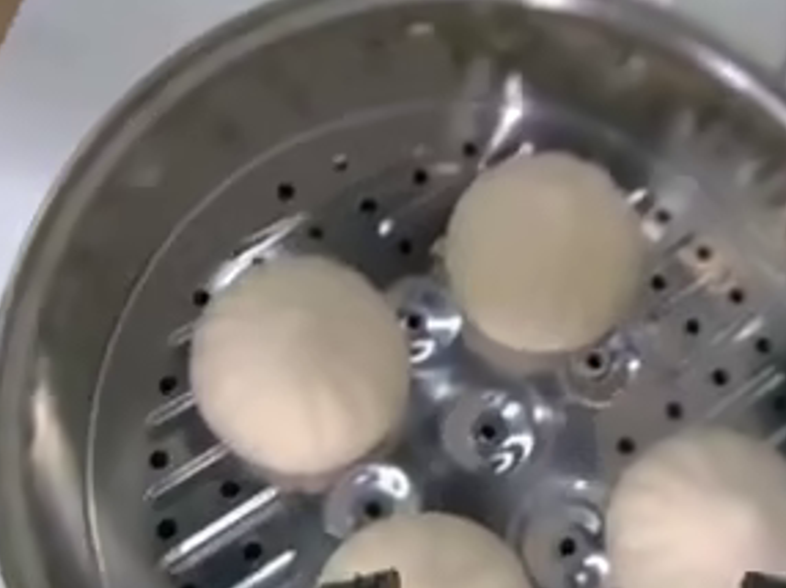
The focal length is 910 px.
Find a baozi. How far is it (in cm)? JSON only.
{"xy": [542, 251], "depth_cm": 33.6}
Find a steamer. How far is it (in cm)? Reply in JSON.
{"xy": [59, 394], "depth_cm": 28.7}
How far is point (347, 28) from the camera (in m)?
0.319
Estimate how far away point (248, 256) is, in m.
0.351
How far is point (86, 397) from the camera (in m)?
0.310
